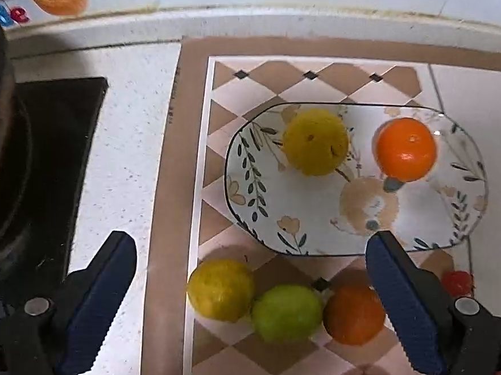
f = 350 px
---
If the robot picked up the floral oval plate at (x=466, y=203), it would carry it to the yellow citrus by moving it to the left in the frame.
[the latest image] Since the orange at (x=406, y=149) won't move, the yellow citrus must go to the right in the image to meet it.
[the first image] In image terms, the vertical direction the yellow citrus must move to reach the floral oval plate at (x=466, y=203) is down.
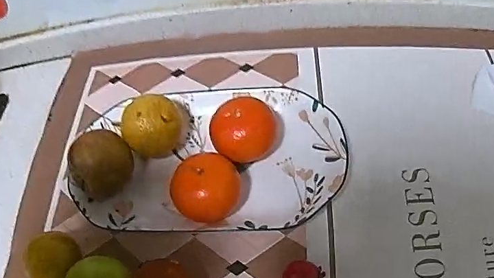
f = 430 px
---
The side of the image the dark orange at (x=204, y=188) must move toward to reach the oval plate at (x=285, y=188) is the right.
